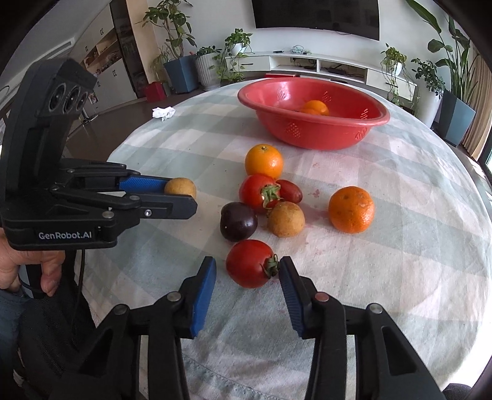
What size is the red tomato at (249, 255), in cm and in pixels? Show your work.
Physical size: about 3.1 cm
Opposite edges: (243, 287), (253, 239)
Size in pixels = sqrt((253 - 243)^2 + (287 - 239)^2) = 49 px
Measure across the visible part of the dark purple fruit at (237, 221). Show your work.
Physical size: about 2.7 cm
Opposite edges: (220, 220), (257, 224)
Size in pixels = sqrt((257 - 220)^2 + (224 - 220)^2) = 37 px
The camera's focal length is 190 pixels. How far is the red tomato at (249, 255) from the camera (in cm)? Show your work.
Depth = focal length * physical size / size in pixels = 190 * 3.1 / 49 = 12.0 cm
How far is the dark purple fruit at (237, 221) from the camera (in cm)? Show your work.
Depth = focal length * physical size / size in pixels = 190 * 2.7 / 37 = 13.9 cm
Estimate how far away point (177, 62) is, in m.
1.679
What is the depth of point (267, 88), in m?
0.245
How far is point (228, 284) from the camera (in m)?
0.126
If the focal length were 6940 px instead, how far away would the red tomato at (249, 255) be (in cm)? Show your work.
Depth = focal length * physical size / size in pixels = 6940 * 3.1 / 49 = 439.1 cm
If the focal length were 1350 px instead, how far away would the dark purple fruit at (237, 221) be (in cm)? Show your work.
Depth = focal length * physical size / size in pixels = 1350 * 2.7 / 37 = 98.5 cm
